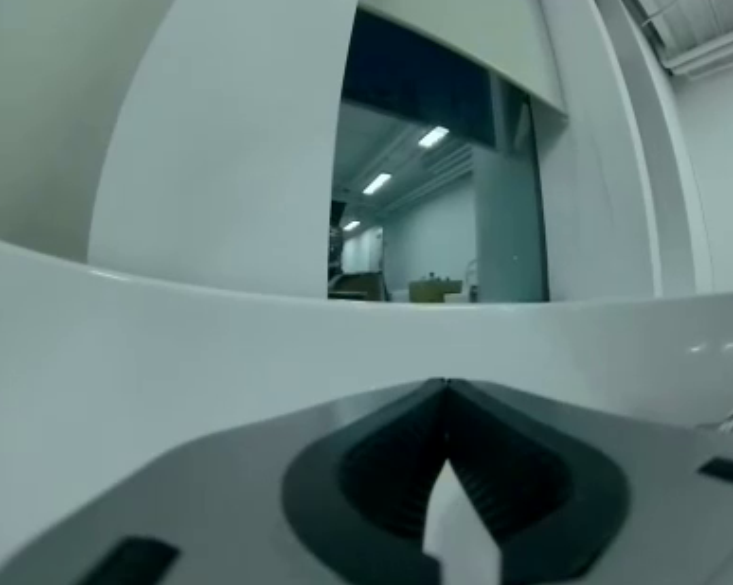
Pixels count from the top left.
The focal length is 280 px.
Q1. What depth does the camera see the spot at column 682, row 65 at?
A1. 1141 mm

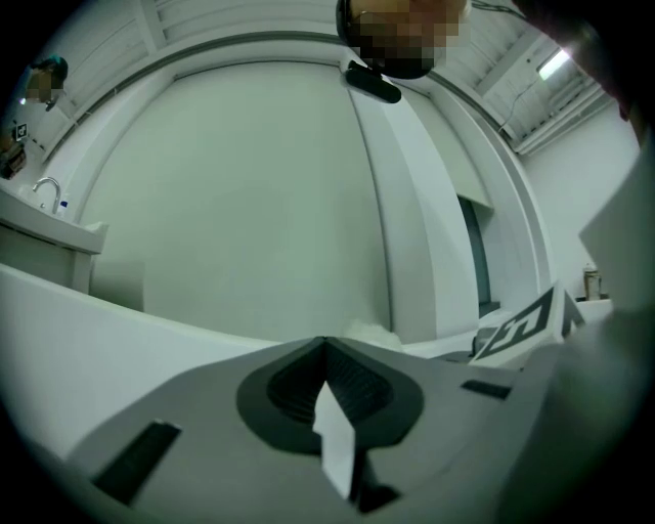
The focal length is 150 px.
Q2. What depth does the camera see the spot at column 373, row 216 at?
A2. 522 mm

